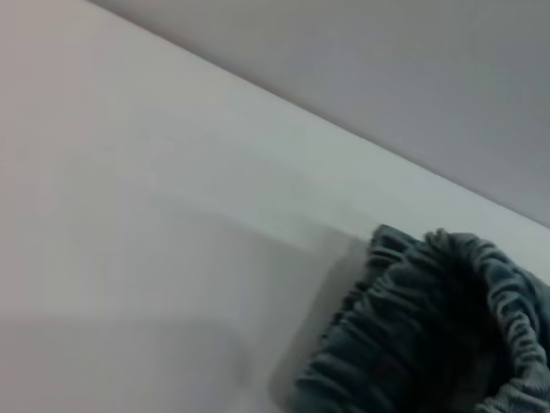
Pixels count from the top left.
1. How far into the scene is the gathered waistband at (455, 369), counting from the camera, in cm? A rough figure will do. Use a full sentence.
The distance from the camera to the gathered waistband at (455, 369) is 25 centimetres.
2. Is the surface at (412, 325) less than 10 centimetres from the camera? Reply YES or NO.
NO.
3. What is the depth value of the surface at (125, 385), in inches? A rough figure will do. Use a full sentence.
The depth of the surface at (125, 385) is 9 inches.
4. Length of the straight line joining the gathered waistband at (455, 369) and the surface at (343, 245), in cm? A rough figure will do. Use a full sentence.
Going straight from the gathered waistband at (455, 369) to the surface at (343, 245) covers 8 centimetres.
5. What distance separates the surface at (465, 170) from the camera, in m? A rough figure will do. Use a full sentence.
The z-distance from the camera to the surface at (465, 170) is 0.34 metres.
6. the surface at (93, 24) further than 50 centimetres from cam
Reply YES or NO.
NO.
